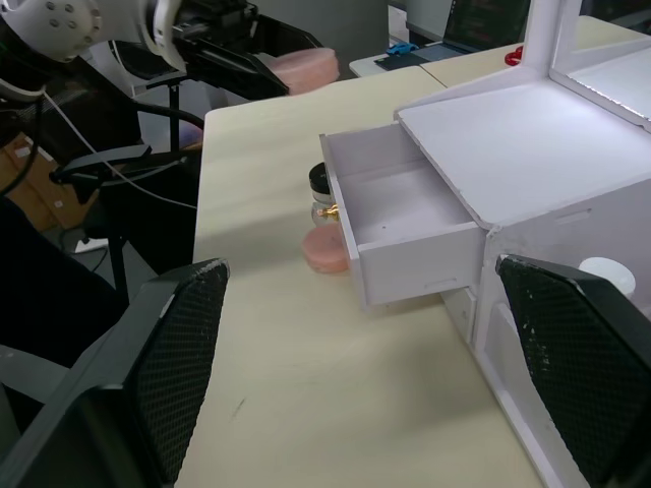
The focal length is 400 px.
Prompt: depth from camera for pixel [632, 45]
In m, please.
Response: Approx. 0.314 m

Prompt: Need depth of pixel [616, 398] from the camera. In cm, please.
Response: Approx. 6.3 cm

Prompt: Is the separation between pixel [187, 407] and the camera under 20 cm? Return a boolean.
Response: True

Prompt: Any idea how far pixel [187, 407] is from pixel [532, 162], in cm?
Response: Approx. 23.7 cm

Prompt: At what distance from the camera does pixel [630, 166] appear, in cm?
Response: Approx. 21.6 cm

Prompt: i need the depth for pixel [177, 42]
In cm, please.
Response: Approx. 27.3 cm

